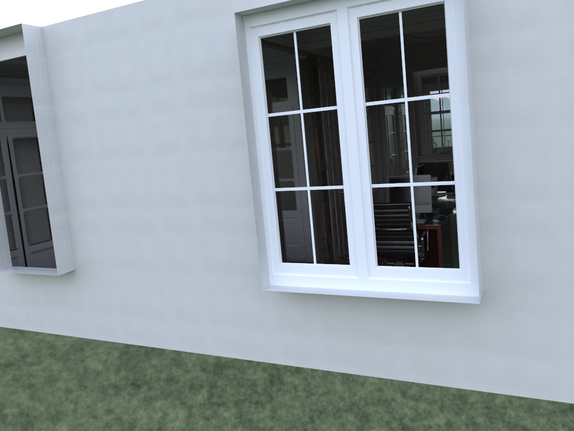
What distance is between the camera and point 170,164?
4.21 metres

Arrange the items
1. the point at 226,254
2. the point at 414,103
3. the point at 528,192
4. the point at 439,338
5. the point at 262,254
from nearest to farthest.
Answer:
the point at 528,192 < the point at 439,338 < the point at 262,254 < the point at 226,254 < the point at 414,103

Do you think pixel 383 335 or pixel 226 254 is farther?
pixel 226 254

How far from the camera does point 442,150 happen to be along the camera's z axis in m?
8.58

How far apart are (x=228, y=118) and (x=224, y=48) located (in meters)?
0.53

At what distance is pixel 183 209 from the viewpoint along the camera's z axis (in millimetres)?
4239

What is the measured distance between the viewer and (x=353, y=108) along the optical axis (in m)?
3.30

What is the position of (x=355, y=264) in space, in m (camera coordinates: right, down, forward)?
(0.47, 0.34, 3.52)

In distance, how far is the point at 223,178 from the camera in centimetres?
400

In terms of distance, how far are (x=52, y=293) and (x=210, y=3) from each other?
3.31 m

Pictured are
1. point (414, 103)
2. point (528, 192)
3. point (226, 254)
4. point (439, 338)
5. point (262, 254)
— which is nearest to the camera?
point (528, 192)

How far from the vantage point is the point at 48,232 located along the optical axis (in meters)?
6.96

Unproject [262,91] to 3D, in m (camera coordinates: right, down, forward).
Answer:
(-0.18, -0.90, 3.58)

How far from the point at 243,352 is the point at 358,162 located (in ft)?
6.30

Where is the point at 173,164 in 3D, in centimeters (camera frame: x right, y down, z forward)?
(-95, -42, 420)

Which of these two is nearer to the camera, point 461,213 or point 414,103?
point 461,213

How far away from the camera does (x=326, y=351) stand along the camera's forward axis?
3889 mm

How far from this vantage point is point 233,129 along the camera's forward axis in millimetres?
3887

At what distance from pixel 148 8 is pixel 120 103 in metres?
0.84

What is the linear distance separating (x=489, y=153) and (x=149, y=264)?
117 inches

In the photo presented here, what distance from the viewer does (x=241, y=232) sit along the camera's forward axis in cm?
403

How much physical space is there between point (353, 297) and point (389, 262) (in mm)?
1875

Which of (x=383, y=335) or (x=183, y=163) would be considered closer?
(x=383, y=335)
